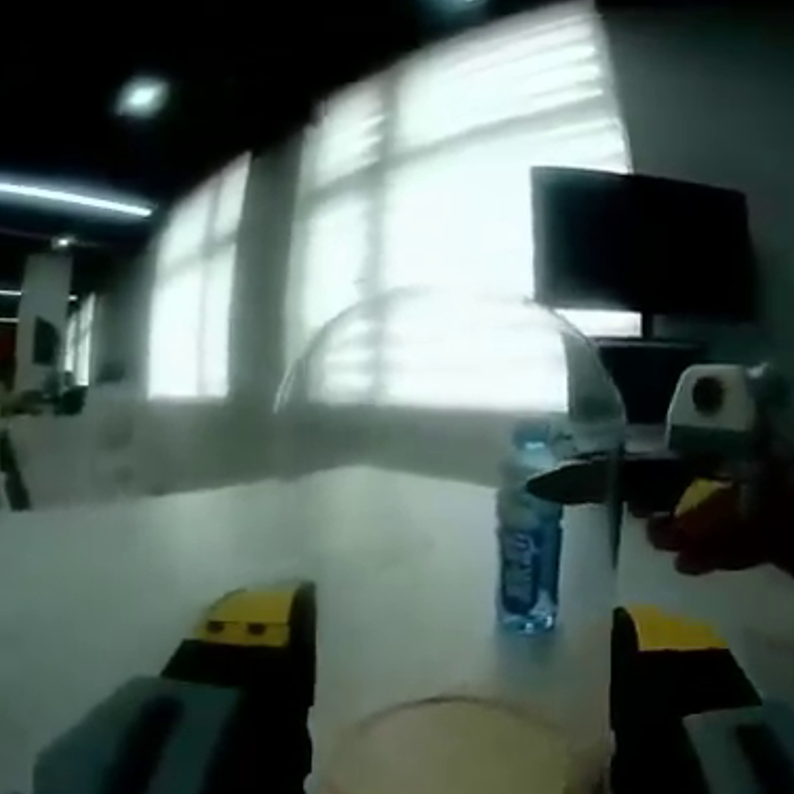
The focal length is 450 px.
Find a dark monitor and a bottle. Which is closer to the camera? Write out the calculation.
Dark monitor: pixel (624, 241), depth ≈ 103.0 cm
Bottle: pixel (527, 519), depth ≈ 39.8 cm
Depths: 39.8 < 103.0
Answer: bottle
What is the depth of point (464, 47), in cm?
173.2
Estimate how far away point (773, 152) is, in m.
1.012
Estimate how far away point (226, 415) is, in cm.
269.2
